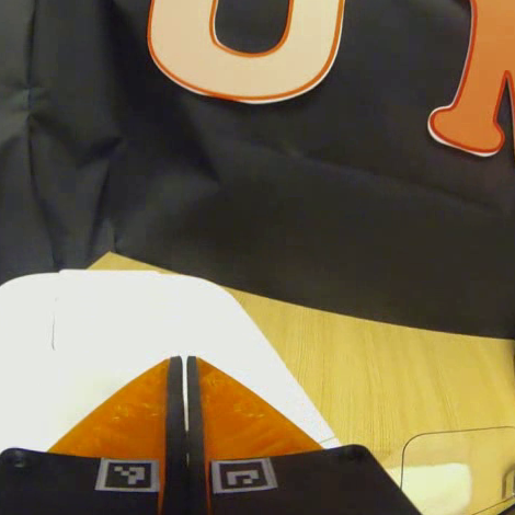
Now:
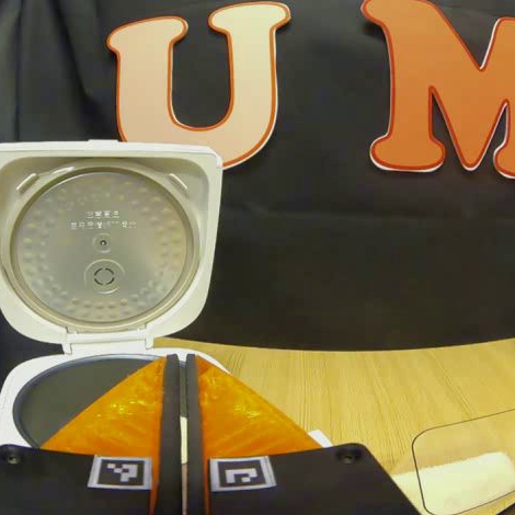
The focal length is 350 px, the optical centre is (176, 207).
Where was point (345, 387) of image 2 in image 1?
[340, 358]
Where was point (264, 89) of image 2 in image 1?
[327, 25]
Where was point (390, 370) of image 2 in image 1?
[385, 348]
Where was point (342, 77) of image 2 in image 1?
[414, 32]
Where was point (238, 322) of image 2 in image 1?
[243, 271]
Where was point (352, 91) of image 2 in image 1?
[421, 50]
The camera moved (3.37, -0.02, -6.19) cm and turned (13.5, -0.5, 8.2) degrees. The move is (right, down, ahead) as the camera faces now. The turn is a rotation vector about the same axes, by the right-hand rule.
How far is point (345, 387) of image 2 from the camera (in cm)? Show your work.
Match in image 1: (340, 358)
Lens distortion: too large to triangulate
Depth ≈ 46.1 cm
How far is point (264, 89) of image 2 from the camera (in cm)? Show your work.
Match in image 1: (327, 25)
Lens distortion: too large to triangulate
Depth ≈ 48.3 cm
